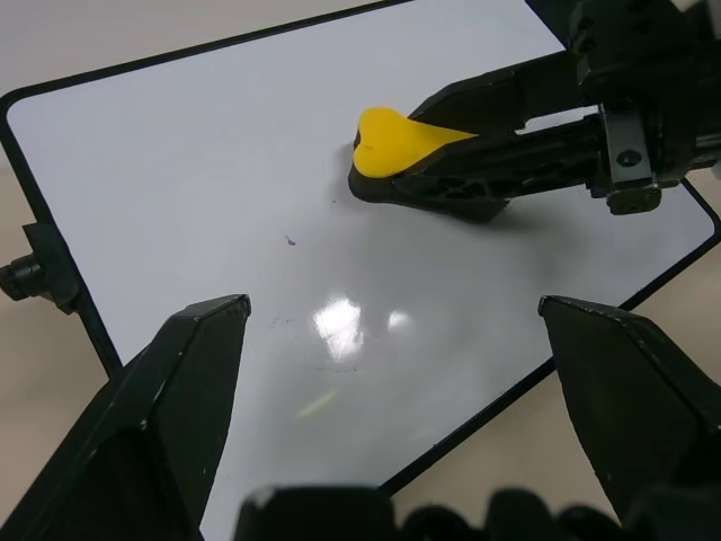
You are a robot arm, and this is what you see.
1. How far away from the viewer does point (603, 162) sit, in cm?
14.1 cm
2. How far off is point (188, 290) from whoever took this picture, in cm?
15.5 cm
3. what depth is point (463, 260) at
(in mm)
187 mm
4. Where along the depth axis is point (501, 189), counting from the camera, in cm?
15.7 cm
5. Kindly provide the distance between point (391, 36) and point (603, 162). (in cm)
13.8 cm
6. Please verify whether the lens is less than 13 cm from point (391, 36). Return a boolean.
False
